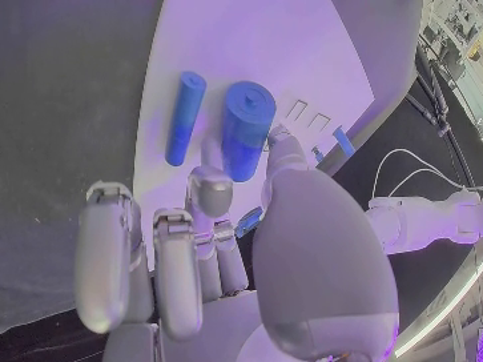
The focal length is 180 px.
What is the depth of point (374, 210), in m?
0.37
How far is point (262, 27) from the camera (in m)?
0.09
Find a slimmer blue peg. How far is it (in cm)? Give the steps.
Location: (182, 116)
Edges: (175, 166), (195, 73)
Size in the image = √((195 - 175)² + (166 - 73)²) = 95 px
Actual size ≈ 4.9 cm
Distance from the camera = focal length · actual size / size in the image = 180 · 4.9 / 95 = 9.3 cm
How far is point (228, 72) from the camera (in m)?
0.10
